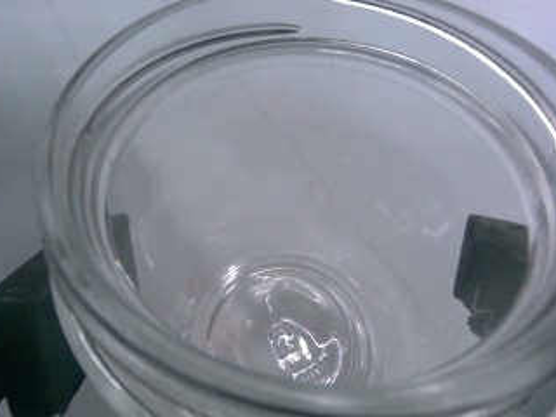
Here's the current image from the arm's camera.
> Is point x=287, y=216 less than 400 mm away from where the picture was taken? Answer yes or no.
Yes.
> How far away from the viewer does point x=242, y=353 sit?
Along the camera's viewing axis, point x=242, y=353 is 167 mm out.
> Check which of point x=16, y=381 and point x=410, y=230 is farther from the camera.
Of point x=16, y=381 and point x=410, y=230, the one with the larger depth is point x=410, y=230.
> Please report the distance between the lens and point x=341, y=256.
Looking through the camera, point x=341, y=256 is about 199 mm away.
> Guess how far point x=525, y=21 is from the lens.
The distance from the camera to point x=525, y=21 comes out to 336 mm.
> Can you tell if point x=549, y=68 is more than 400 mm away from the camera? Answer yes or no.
No.
